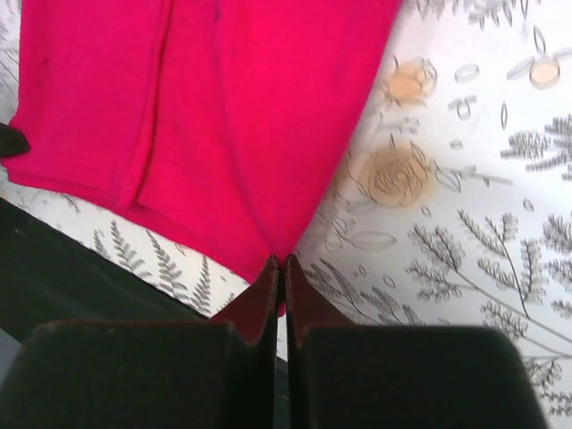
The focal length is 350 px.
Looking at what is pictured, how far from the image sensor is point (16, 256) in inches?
11.02

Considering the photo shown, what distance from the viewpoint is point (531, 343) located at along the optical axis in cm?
14.3

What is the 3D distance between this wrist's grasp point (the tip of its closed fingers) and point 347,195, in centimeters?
4.4

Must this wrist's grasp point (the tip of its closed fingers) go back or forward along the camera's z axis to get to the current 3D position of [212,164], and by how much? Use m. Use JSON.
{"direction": "forward", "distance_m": 0.028}

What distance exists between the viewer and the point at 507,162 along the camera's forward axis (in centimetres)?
13.6

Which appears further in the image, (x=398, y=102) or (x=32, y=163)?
(x=32, y=163)

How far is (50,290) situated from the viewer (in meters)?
0.27

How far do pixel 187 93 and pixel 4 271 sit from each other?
24.3 cm

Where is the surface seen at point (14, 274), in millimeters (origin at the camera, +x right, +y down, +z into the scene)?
(-224, 46, 286)

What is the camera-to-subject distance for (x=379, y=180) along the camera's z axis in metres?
0.16

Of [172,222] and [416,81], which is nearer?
[416,81]

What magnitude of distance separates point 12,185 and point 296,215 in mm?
236

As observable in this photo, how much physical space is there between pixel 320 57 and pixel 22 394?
0.487ft

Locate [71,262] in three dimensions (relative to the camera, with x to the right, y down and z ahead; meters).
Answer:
(-0.157, 0.032, 0.253)

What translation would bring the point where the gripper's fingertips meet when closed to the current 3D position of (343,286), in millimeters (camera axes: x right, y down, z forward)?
(29, 14, 23)

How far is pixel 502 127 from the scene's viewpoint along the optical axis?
5.27 inches

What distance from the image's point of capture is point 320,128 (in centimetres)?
15.1

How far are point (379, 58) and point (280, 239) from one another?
3.46 inches

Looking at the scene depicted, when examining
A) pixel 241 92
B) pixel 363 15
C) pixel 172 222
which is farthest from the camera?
pixel 172 222

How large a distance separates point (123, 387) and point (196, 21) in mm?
181

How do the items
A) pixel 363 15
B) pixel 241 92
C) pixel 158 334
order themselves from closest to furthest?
1. pixel 158 334
2. pixel 363 15
3. pixel 241 92

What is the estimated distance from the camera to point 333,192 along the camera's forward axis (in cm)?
16.6

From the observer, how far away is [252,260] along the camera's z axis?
0.590 ft

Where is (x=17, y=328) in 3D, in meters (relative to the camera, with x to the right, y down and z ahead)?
(-0.231, 0.094, 0.298)

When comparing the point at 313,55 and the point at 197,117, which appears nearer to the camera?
the point at 313,55

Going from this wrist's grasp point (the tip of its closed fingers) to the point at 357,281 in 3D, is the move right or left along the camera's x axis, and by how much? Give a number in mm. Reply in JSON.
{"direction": "right", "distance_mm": 36}

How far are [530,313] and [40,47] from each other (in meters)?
0.30
